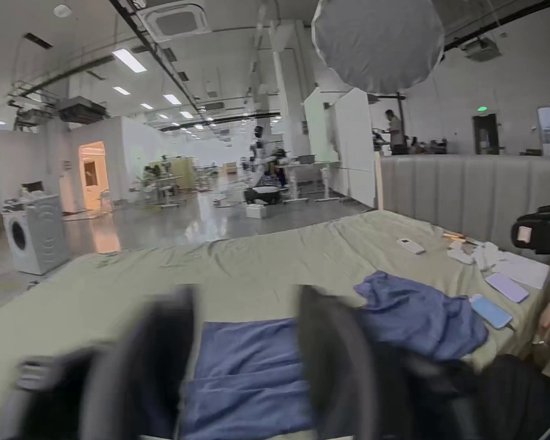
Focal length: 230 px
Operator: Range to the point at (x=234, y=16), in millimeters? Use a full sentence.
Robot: From the viewpoint of this photo, the point at (x=234, y=16) is 4582 mm away.
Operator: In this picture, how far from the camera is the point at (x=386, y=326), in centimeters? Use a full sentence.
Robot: The point at (x=386, y=326) is at a depth of 49.0 cm.
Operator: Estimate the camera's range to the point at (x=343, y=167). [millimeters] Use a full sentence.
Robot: From the viewpoint of this photo, the point at (x=343, y=167) is 3992 mm away.
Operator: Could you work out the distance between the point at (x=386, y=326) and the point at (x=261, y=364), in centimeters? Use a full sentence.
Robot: Taking depth into account, the point at (x=386, y=326) and the point at (x=261, y=364) are 30.3 cm apart.
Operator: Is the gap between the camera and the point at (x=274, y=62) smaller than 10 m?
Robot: Yes.
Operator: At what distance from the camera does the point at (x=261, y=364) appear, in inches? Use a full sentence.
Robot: The distance from the camera to the point at (x=261, y=364) is 17.0 in.
